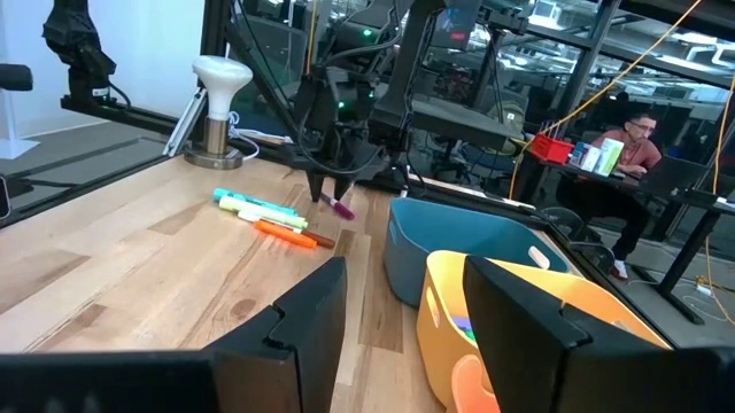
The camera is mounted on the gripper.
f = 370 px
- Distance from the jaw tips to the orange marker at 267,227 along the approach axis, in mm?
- 344 millimeters forward.
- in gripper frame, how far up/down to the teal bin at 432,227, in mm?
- It's 149 millimeters down in the gripper's frame.
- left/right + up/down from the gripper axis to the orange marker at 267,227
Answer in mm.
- You'd move 143 millimeters left and 137 millimeters down.
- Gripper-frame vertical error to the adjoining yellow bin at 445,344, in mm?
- Move 141 millimeters down.
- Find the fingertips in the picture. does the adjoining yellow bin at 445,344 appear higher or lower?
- The adjoining yellow bin at 445,344 is lower in the picture.
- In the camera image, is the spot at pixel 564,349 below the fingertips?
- Yes.
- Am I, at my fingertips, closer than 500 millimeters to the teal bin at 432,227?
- yes
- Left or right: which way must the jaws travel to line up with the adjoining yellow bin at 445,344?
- Looks like right.
